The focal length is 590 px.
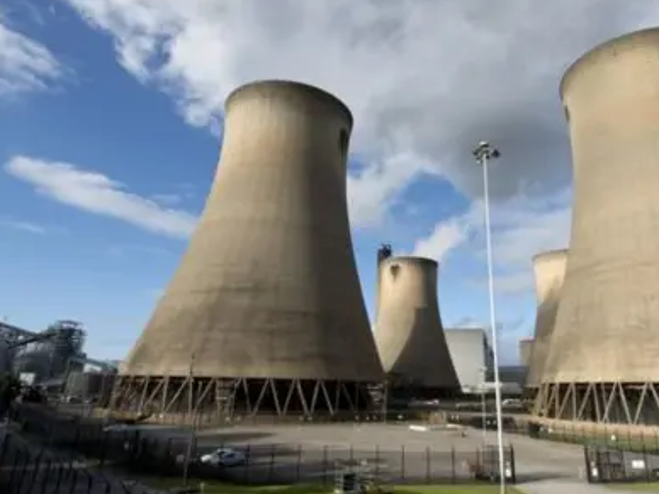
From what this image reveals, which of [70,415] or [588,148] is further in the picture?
[70,415]

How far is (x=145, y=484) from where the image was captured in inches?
808

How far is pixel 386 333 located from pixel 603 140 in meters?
45.4

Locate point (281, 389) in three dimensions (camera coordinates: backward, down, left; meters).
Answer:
(-40.73, 9.72, 3.21)

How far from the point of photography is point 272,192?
42.3 m

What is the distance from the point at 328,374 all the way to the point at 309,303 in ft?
16.4

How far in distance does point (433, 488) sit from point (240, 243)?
2566 cm

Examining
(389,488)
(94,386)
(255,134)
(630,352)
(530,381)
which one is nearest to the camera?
(389,488)

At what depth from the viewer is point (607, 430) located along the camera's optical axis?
97.9ft

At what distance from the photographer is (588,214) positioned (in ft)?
116

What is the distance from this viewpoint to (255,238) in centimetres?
4129

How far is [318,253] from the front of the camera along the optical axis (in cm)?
4263

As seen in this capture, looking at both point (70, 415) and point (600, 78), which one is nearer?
point (600, 78)

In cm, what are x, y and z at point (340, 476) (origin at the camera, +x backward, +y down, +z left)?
(-1828, 710, -37)

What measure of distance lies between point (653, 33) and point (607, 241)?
13.6 meters

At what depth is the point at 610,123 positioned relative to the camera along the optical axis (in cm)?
3514

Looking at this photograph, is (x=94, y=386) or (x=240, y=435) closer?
(x=240, y=435)

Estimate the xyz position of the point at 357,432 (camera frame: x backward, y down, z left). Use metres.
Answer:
(-35.49, 11.17, -1.73)

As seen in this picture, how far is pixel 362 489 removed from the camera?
58.7 ft

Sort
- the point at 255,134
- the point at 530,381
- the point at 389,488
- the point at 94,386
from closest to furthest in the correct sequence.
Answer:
1. the point at 389,488
2. the point at 255,134
3. the point at 530,381
4. the point at 94,386

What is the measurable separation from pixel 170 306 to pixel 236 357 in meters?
6.63

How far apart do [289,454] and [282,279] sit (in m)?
15.9

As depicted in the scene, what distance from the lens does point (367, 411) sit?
43753mm
